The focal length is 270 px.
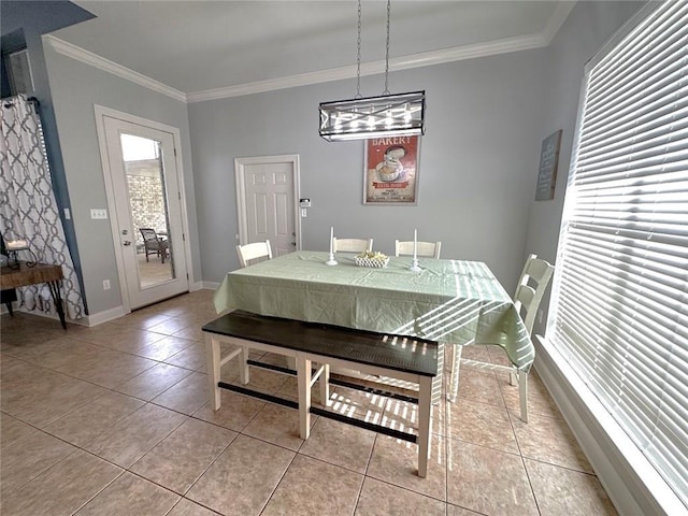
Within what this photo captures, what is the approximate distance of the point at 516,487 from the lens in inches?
51.2

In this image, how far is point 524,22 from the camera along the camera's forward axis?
236 cm

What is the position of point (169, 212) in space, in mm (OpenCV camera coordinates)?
(-2414, -631, 3791)

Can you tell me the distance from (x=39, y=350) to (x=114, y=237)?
4.24 ft

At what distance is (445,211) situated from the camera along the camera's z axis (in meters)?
3.08

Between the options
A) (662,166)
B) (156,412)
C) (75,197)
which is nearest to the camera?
(662,166)

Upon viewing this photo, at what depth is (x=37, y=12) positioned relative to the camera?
232cm

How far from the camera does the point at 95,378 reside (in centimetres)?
212

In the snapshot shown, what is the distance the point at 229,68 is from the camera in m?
3.15

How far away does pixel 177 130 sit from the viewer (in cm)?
385

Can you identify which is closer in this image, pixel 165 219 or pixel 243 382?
pixel 243 382

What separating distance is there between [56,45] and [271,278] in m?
3.23

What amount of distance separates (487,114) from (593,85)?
42.7 inches

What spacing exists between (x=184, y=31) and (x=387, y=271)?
2831 millimetres

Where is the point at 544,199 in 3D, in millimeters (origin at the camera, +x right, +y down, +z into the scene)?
(1799, -526, 2461)

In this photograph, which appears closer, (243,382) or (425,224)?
(243,382)

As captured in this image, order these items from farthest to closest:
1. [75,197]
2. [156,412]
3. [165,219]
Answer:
[165,219], [75,197], [156,412]

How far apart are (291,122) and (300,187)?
0.83 meters

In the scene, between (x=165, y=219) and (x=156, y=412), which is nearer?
(x=156, y=412)

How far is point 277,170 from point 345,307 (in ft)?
8.81

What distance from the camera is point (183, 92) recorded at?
12.5 ft

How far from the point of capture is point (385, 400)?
1.89m

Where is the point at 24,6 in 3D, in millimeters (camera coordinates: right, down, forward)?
(-2632, -2066, 2258)
